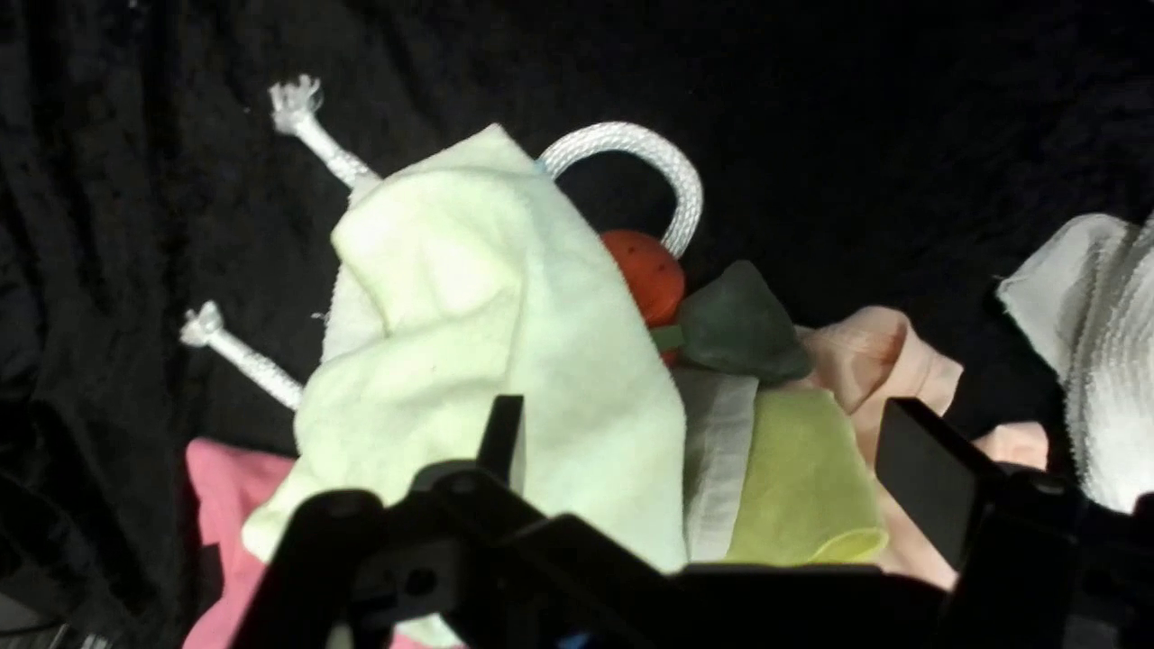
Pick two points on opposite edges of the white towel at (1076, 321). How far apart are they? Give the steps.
Actual span ≈ 13.0 cm
Edges: (1076, 218), (1076, 461)
Span in pixels = 461 - 218 = 243 px
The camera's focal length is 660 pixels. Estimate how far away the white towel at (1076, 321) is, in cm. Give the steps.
Distance = focal length * actual span / span in pixels = 660 * 13.0 / 243 = 35.3 cm
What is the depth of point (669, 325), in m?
0.276
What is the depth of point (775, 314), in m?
0.312
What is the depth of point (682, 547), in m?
0.263
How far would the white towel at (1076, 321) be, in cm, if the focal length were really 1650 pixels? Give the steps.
Distance = focal length * actual span / span in pixels = 1650 * 13.0 / 243 = 88.3 cm
